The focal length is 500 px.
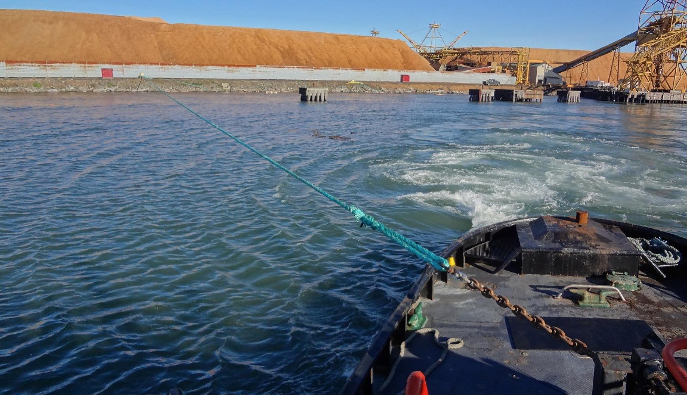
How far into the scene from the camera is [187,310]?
711 centimetres

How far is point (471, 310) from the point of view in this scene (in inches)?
213

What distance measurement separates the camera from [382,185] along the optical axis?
15.2 meters

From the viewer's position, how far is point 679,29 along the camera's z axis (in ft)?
183

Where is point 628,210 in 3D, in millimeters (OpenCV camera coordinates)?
(7489, 338, 13039)

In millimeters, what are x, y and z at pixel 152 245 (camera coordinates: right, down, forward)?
(-3624, 905, 9422)

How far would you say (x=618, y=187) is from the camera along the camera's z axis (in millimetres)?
15328

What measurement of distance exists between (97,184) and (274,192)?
494 cm

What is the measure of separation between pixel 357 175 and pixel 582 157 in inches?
399

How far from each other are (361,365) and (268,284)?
439 centimetres

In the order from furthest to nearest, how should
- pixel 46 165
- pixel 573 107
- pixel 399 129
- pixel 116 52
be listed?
pixel 116 52 → pixel 573 107 → pixel 399 129 → pixel 46 165

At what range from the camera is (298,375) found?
581 centimetres

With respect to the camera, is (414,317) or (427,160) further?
(427,160)

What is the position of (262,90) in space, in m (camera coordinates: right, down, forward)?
(-9.60, -12.70, 58.88)

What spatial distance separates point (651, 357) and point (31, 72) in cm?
5770

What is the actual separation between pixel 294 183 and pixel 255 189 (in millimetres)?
1615

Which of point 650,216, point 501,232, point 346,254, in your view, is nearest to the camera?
point 501,232

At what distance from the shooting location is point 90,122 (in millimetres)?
26078

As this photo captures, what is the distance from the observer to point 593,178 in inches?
642

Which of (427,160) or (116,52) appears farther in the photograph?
(116,52)

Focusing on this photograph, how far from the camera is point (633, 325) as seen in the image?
4.76 meters

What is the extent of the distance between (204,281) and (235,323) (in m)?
1.47
